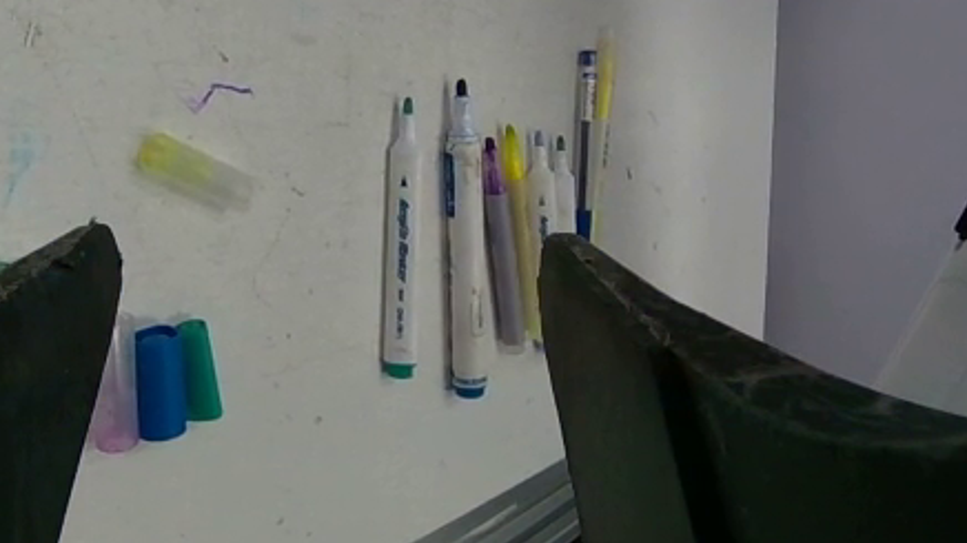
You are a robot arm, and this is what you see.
Right or left: which way to slide the gripper toward the yellow pen seen at x=517, y=182? Answer in JSON.
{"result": "right"}
In which lateral direction, left or right, does the green cap seen at x=202, y=386 sit relative to the gripper? Answer in JSON.
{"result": "left"}
Measured only along the gripper's pointing direction, how far away from the fingertips is the yellow pen seen at x=517, y=182? I need it in centimetres. No need to be exact. Answer in JSON.
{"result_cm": 16}
